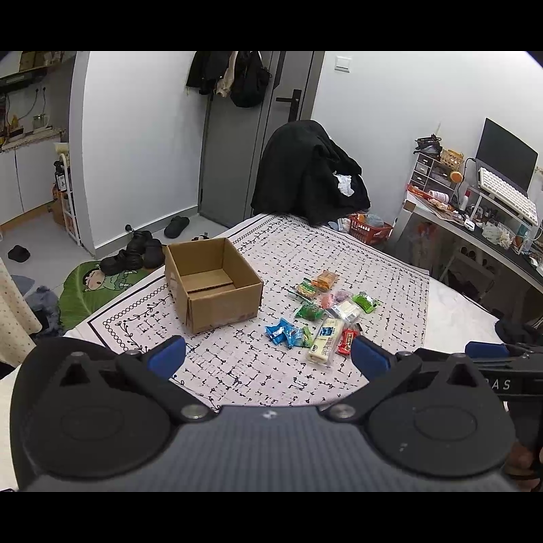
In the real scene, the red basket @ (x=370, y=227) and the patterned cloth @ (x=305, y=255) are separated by 308 millimetres, point to point.
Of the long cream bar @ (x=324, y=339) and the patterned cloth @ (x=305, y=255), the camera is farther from the patterned cloth.
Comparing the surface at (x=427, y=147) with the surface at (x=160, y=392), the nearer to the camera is the surface at (x=160, y=392).
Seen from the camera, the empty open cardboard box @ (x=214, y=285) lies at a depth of 601 millimetres.
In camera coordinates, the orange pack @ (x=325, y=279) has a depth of 624 millimetres.
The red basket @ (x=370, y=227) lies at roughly 875 millimetres from the camera.
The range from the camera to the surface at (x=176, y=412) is 58 millimetres.
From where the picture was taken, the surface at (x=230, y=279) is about 625 millimetres away.
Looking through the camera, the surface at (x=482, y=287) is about 959 millimetres away.
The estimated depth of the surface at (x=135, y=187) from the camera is 1317 millimetres.
